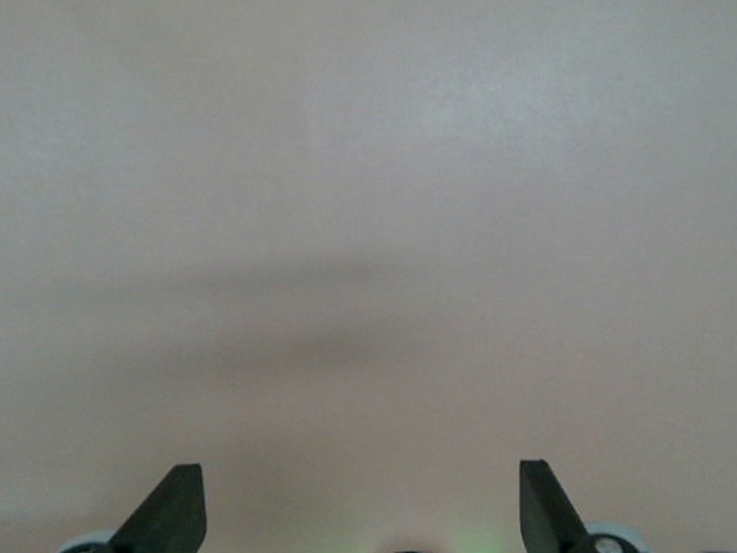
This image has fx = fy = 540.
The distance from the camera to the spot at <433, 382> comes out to 69 centimetres.
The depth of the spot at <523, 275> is 66 centimetres.
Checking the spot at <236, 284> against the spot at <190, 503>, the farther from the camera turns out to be the spot at <236, 284>.
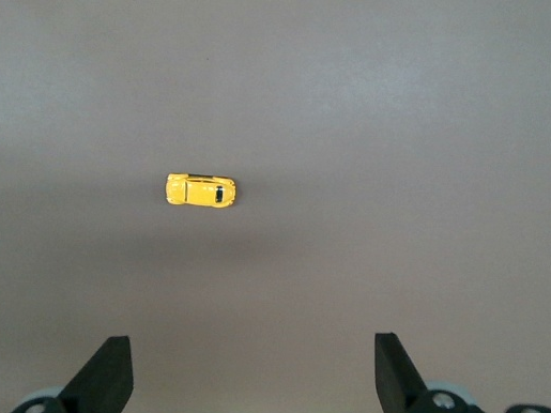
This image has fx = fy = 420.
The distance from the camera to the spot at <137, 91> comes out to 63 centimetres.
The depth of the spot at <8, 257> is 70 centimetres.
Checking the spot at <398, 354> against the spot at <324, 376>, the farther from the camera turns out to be the spot at <324, 376>.
